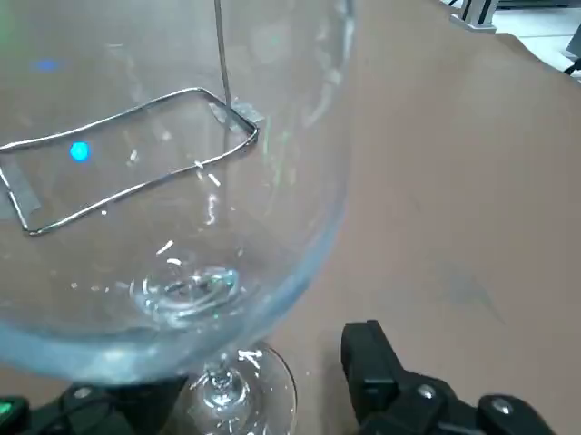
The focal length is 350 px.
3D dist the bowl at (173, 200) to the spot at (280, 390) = 15.7 cm
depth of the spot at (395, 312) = 20.5 cm
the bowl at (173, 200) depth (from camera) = 26.2 cm
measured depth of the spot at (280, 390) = 17.2 cm
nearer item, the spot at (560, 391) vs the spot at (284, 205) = The spot at (560, 391)
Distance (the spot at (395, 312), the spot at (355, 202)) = 9.5 cm
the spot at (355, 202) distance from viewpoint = 27.1 cm
